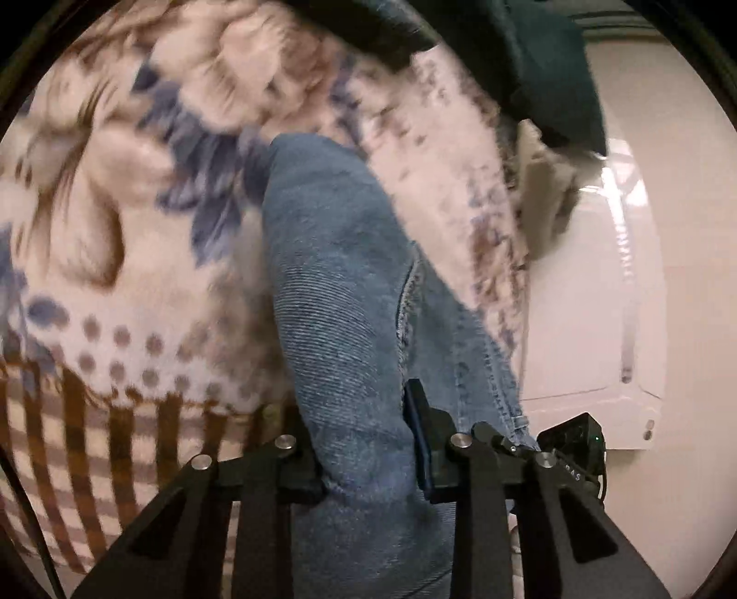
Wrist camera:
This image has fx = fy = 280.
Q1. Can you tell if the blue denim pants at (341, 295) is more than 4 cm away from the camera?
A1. Yes.

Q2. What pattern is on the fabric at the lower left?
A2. It has a brown and white checked pattern.

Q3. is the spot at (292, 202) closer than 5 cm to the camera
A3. No.

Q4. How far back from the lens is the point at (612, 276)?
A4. 56.9 cm.

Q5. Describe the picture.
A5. A black gripper is holding a piece of blue denim clothing over a patterned fabric, with dark cloth and a white object nearby.

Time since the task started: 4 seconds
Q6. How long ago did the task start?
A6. The task started 4 seconds ago.

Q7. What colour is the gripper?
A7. The gripper is black.

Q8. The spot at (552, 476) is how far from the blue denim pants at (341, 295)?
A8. 9.1 cm.

